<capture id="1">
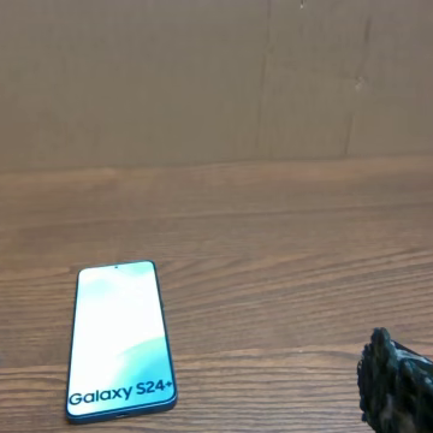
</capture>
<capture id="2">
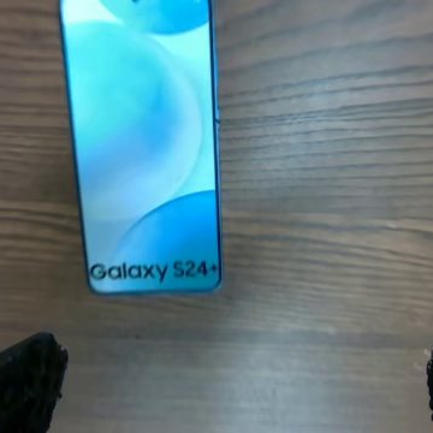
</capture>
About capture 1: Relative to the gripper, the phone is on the left.
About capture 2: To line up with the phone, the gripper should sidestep left.
